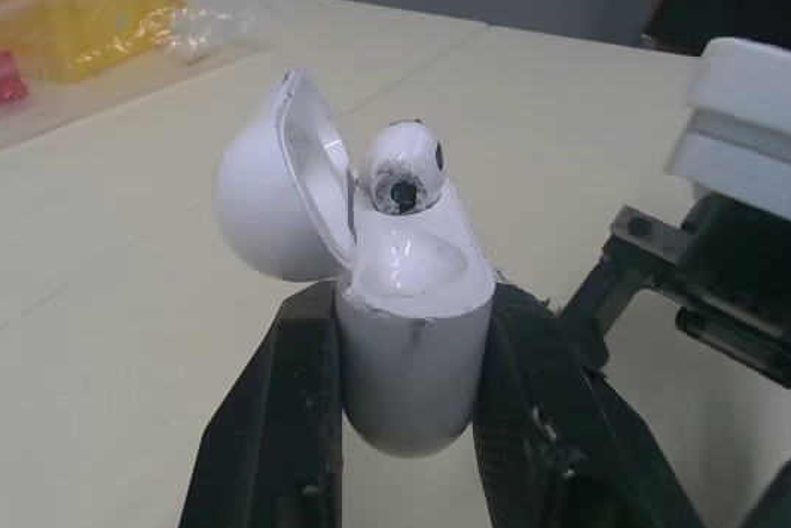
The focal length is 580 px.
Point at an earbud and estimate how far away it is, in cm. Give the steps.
Pixel: (402, 176)
Edges: (401, 122), (401, 213)
Span in pixels = 213 - 122 = 91 px
Physical span: about 1.4 cm
Distance from the camera = focal length * physical span / span in pixels = 580 * 1.4 / 91 = 8.9 cm
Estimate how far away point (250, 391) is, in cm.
6.6
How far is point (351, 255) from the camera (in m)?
0.077
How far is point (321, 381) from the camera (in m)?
0.064
